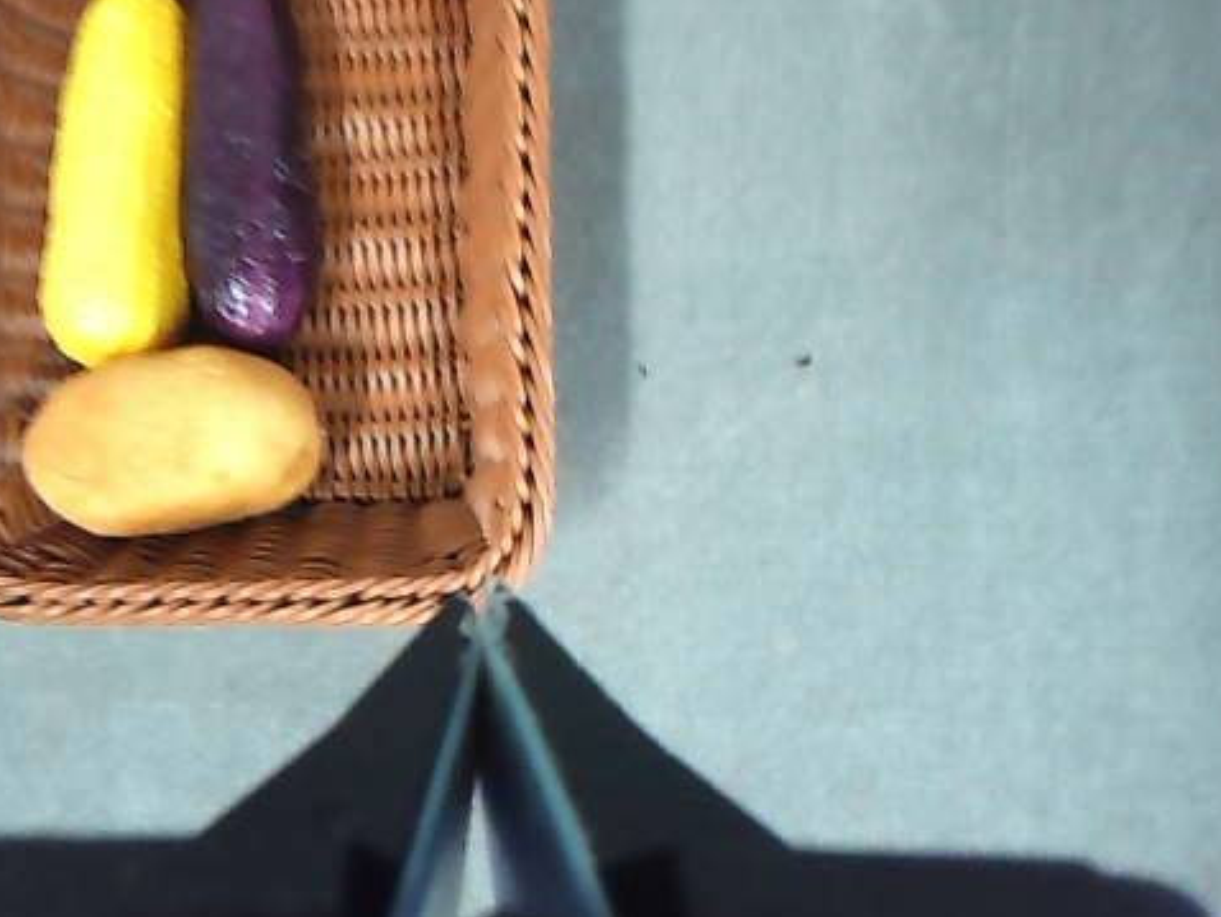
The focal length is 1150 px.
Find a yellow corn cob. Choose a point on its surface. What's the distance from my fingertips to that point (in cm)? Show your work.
Where the fingertips would meet: pixel (494, 619), depth ≈ 13.4 cm
Yellow corn cob: pixel (118, 174), depth ≈ 36.6 cm
Forward = object depth - fingertip depth = 36.6 - 13.4 = 23.2 cm
Right of the fingertips ≈ -11.9 cm
Down from the fingertips ≈ -9.7 cm
Distance = √(forward² + right² + down²) = √(23.2² + (-11.9)² + (-9.7)²) = 27.8 cm
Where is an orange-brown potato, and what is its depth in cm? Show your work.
Pixel: (177, 440)
Edge pixels: (21, 465), (318, 418)
Apparent span = √((318 - 21)² + (465 - 418)²) = 301 px
Physical span ≈ 8.7 cm
Distance from the camera = focal length × physical span / apparent span = 1150 × 8.7 / 301 = 33.2 cm
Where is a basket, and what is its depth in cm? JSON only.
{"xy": [501, 174], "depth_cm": 34.1}
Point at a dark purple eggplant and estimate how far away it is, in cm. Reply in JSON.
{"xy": [251, 111], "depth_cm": 36.8}
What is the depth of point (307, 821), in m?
0.080
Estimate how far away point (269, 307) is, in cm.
36.0
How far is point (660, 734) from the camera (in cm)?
37.8
